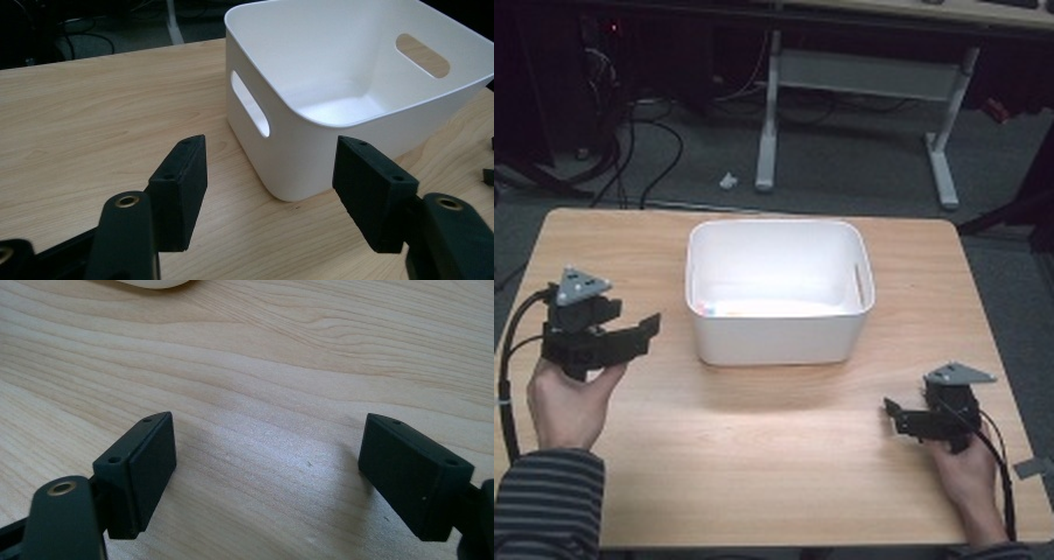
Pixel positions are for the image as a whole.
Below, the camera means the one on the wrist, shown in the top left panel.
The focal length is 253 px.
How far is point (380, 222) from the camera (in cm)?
7.4
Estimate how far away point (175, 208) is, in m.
0.073
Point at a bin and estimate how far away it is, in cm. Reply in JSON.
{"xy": [303, 157], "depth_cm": 20.9}
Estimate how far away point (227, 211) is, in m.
0.280
